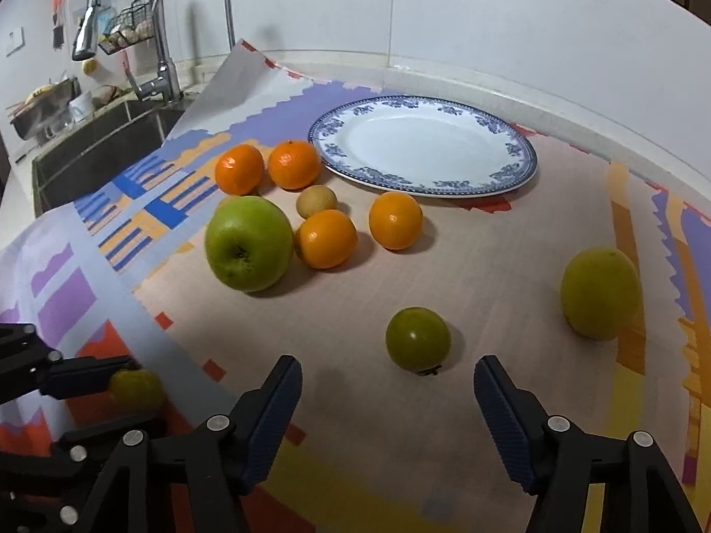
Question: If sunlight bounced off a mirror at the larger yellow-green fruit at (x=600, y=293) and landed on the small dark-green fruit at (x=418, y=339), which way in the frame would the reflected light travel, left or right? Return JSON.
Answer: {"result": "left"}

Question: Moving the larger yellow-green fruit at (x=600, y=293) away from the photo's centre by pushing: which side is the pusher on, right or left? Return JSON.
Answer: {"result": "left"}

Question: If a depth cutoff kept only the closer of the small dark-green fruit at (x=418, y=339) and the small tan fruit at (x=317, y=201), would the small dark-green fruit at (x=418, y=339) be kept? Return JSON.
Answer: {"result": "yes"}

